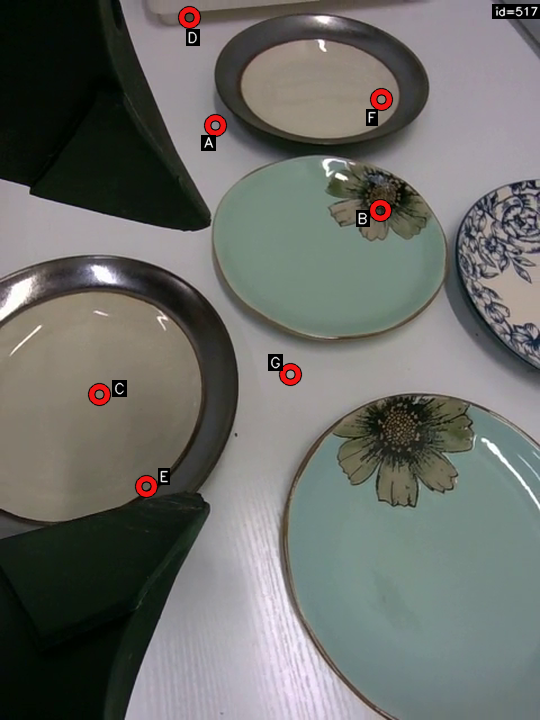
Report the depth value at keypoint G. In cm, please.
33.8 centimetres

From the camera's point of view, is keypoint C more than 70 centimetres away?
no

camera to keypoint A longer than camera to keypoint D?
no

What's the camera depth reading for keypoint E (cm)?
28.8 centimetres

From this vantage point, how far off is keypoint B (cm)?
40.4 centimetres

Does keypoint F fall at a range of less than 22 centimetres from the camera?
no

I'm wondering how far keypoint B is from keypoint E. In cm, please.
31.0 centimetres

